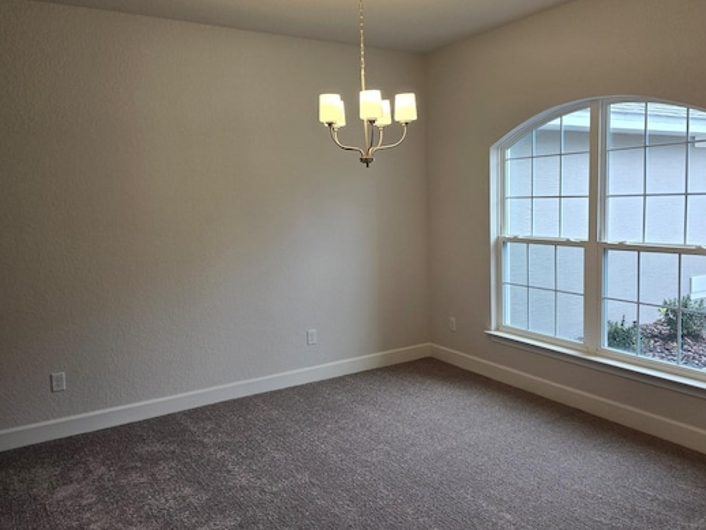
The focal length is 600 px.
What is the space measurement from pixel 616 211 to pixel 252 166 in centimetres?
260

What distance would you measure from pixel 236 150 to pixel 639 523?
3442 mm

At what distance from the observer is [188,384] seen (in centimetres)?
438

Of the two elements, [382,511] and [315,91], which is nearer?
[382,511]

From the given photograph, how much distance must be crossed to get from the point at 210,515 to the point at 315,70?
330cm

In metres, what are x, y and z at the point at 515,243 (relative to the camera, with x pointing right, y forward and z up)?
(1.28, 4.63, 0.17)

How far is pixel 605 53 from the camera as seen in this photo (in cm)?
368

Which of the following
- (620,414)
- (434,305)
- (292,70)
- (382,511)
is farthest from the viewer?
(434,305)

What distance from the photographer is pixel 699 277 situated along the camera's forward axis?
134 inches

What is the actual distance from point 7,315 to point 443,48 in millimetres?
3808

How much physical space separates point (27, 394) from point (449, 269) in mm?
3285

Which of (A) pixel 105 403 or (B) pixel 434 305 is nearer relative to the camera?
(A) pixel 105 403

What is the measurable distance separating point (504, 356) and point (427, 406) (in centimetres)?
85

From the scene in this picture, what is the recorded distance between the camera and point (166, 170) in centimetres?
419

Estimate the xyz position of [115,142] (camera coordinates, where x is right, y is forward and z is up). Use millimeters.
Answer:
(-1577, 4002, 816)

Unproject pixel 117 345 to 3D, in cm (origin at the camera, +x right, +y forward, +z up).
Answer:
(-159, 411, -54)

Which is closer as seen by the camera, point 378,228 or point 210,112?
point 210,112

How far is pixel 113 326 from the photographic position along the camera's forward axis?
161 inches

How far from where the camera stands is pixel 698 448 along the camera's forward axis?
333 centimetres

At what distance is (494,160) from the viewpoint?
466 centimetres

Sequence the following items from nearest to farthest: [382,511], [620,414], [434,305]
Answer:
[382,511] → [620,414] → [434,305]

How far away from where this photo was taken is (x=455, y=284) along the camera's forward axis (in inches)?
202

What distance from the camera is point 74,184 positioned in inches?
153
